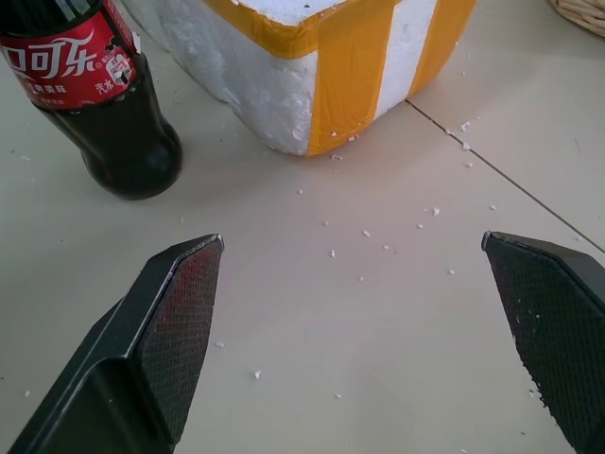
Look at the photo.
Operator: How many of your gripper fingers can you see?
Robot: You can see two gripper fingers.
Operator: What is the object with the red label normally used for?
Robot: Holding a drink
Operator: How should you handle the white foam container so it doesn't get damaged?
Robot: Grip it gently, without squeezing hard
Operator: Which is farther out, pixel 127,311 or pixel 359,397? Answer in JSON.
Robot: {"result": "pixel 359,397"}
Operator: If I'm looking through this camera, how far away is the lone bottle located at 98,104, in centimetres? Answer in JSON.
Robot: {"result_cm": 16.7}
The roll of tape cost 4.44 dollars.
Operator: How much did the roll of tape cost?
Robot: 4.44 dollars
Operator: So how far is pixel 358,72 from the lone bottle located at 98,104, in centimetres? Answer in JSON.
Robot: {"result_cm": 12.7}
